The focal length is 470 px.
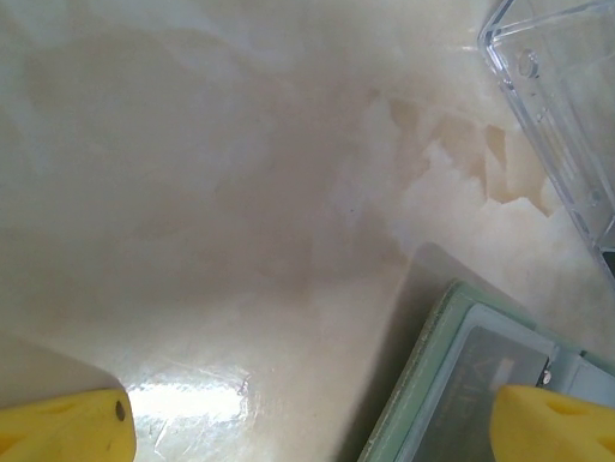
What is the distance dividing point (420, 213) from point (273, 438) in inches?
2.67

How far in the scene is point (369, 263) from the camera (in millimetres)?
119

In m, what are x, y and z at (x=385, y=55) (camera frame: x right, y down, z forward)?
(0.018, -0.040, 0.109)

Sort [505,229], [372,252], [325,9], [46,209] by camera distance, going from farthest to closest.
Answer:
[505,229], [372,252], [325,9], [46,209]

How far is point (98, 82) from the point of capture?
0.258 ft

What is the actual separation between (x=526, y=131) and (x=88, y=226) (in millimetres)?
124

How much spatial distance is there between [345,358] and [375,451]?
27 mm

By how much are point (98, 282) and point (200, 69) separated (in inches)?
1.70

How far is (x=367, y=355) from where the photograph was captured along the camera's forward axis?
125 millimetres

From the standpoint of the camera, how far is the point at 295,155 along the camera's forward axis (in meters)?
0.10

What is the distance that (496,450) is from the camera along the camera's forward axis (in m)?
0.09

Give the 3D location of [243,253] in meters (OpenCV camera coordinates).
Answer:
(-0.013, 0.005, 0.100)

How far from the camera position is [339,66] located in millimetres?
103

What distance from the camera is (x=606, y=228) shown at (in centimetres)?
17.6

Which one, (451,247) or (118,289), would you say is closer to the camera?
(118,289)

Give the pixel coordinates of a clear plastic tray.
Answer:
(602, 85)

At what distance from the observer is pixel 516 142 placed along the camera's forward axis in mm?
141

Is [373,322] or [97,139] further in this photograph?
[373,322]
